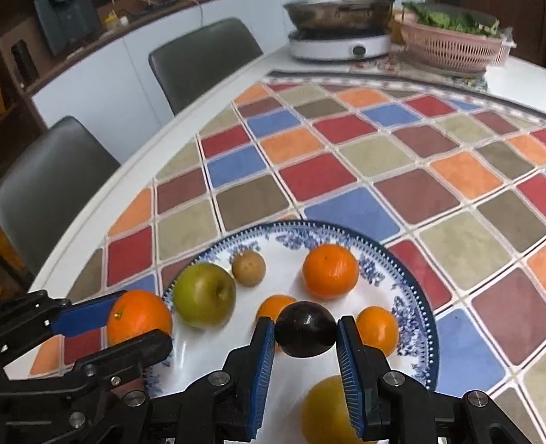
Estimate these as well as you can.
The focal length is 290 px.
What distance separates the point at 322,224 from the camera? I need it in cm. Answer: roughly 23.7 cm
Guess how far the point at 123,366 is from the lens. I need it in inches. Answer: roughly 4.3 in
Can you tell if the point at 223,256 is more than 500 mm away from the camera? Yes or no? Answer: no
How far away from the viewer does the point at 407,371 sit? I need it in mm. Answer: roughly 145 mm
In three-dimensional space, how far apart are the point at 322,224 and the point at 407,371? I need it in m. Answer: roughly 0.135 m
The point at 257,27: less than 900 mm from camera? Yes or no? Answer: no
